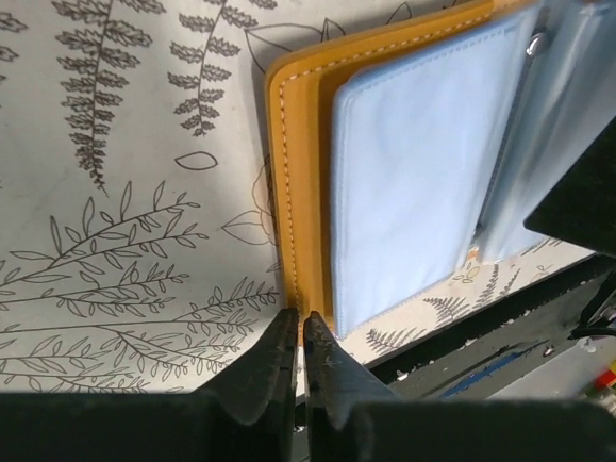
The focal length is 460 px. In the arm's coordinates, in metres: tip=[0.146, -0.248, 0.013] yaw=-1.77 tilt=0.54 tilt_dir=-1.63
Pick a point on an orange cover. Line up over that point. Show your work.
Orange cover: at (308, 75)
Spot straight below the gripper: (291, 307)
Gap right in the image: about 0.002 m
Gap up in the image: about 0.080 m
Image right, in the arm's axes = (cos(yaw), sin(yaw)) = (cos(-1.77), sin(-1.77)) = (-0.198, -0.980)
Image up, in the arm's axes = (-sin(yaw), cos(yaw)) = (0.980, -0.198)
Move = gap right * image right + gap up * image up = 0.002 * (-0.198, -0.980) + 0.080 * (0.980, -0.198) = (0.078, -0.018) m
Goal = tip + move = (0.146, -0.248) + (0.078, -0.018) = (0.224, -0.266) m
Length of the move = sqrt(0.078^2 + (-0.018)^2) = 0.080 m
Already lined up (within 0.02 m)? 0.080 >= 0.02, so no
